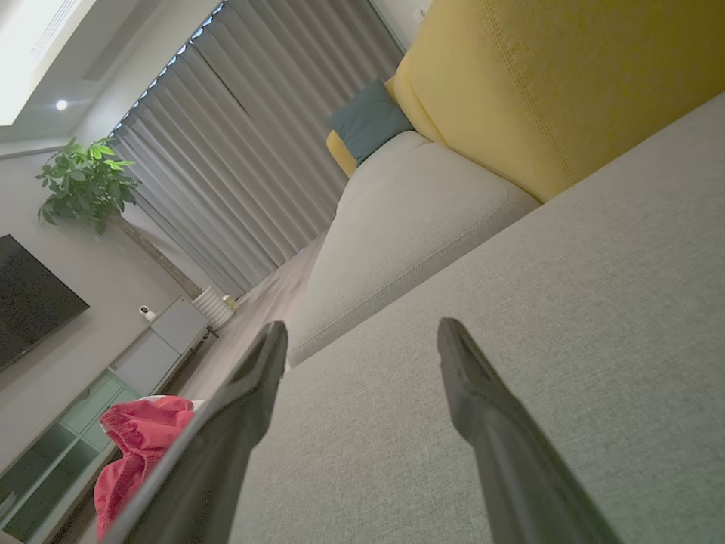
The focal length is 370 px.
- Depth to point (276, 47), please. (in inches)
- 134.9 inches
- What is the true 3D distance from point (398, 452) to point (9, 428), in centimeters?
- 272.5 centimeters
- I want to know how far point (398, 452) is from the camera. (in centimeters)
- 25.5 centimeters
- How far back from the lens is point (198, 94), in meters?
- 3.591 meters
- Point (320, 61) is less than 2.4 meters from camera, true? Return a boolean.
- False
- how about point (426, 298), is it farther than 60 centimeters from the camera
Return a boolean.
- False
